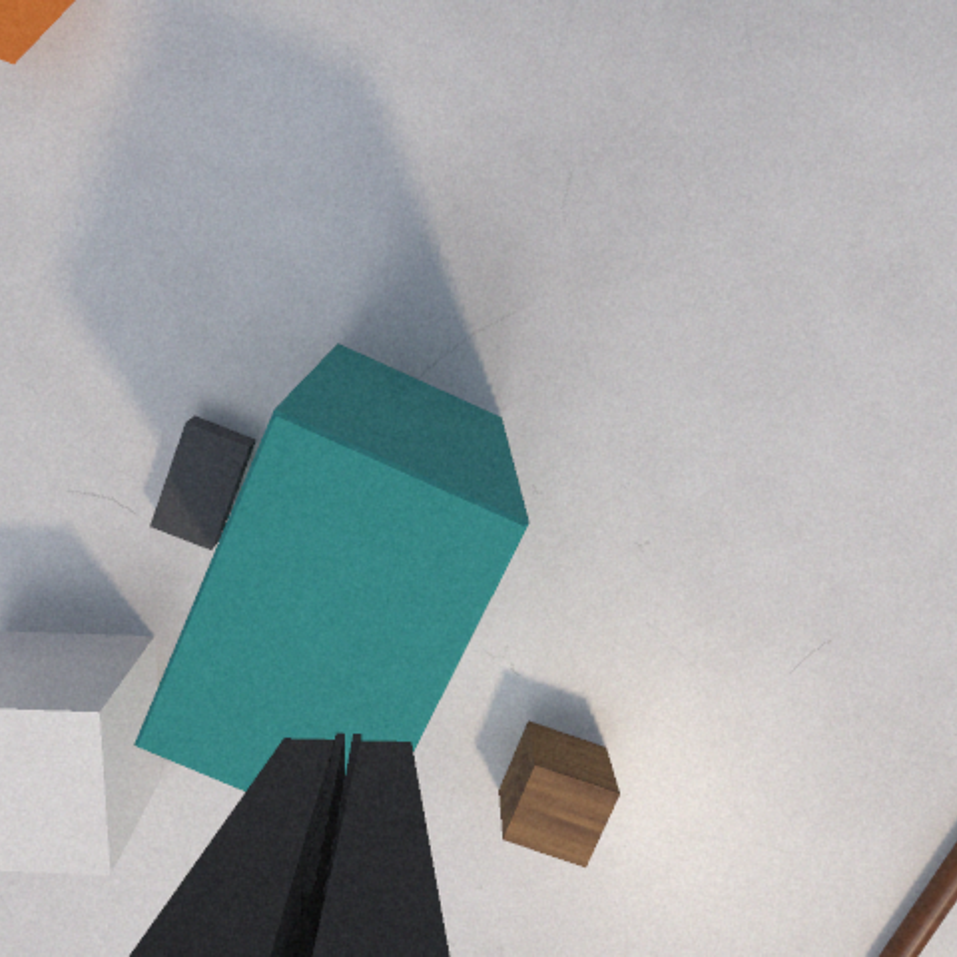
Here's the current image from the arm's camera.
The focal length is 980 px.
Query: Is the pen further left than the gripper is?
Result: no
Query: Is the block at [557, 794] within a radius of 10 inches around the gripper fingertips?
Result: yes
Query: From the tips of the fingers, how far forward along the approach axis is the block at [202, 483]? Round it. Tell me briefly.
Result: About 6 inches along the axis.
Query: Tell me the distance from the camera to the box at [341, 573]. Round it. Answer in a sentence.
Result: Its depth is about 7 inches.
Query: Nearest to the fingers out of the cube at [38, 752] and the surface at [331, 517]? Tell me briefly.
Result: The nearer one: the surface at [331, 517].
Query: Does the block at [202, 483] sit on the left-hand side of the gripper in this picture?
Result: yes
